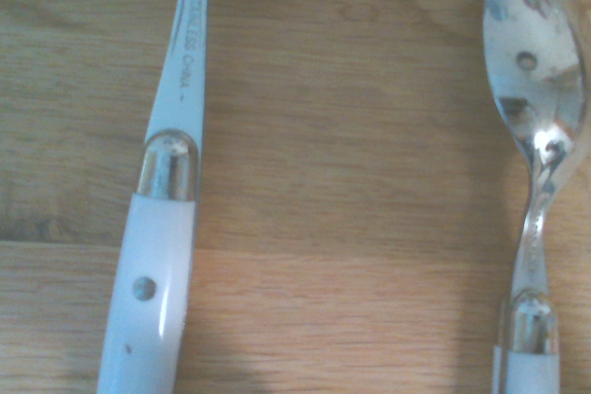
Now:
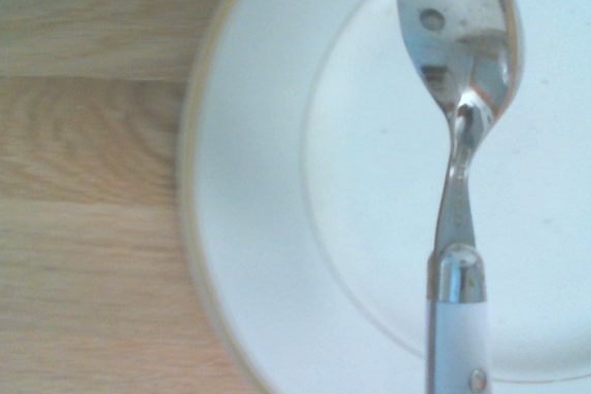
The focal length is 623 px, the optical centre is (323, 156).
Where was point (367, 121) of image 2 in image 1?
out of view
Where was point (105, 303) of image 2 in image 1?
out of view
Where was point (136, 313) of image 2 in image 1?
out of view
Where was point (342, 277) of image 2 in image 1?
out of view
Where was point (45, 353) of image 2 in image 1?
out of view
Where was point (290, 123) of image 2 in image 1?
out of view
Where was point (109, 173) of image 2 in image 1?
out of view
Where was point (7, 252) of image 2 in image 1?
out of view
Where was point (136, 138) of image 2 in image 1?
out of view
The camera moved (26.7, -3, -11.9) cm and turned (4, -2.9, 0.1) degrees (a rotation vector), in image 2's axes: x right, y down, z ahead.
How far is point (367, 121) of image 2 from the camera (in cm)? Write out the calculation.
Match in image 1: out of view, so can't triangulate
Depth by eye ≈ 24.3 cm
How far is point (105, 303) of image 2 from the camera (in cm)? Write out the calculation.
Match in image 1: out of view, so can't triangulate
Depth by eye ≈ 25.1 cm
